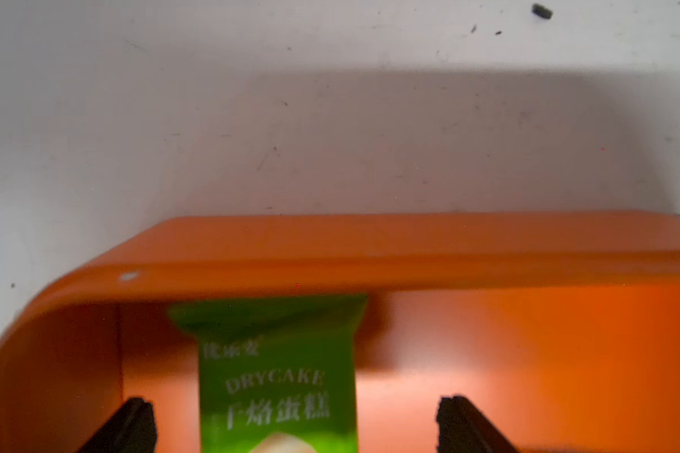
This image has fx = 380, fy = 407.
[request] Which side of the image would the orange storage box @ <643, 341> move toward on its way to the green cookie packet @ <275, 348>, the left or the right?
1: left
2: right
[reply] 1: left
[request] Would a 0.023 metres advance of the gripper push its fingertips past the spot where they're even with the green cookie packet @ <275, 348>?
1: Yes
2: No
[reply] 1: Yes
